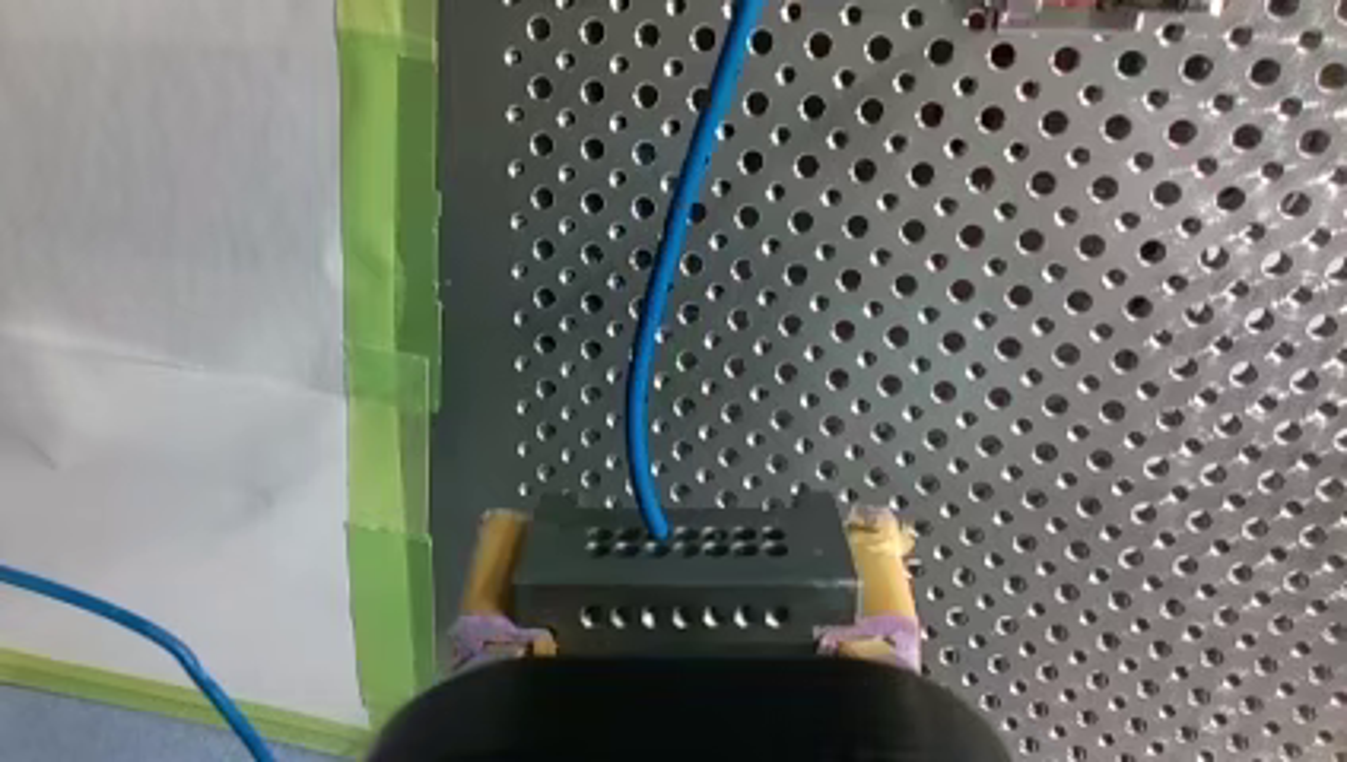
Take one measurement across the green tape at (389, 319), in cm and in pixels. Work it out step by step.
Actual span ≈ 4.0 cm
Opposite edges: (347, 363), (436, 363)
Span in the image = 436 - 347 = 89 px
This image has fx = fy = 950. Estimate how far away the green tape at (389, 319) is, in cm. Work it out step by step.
Depth = focal length * actual span / span in the image = 950 * 4.0 / 89 = 42.7 cm
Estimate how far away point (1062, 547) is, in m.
0.376
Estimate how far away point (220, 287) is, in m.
0.406
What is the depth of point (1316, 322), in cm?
31.4
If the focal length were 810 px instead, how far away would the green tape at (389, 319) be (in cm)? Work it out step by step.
Depth = focal length * actual span / span in the image = 810 * 4.0 / 89 = 36.4 cm
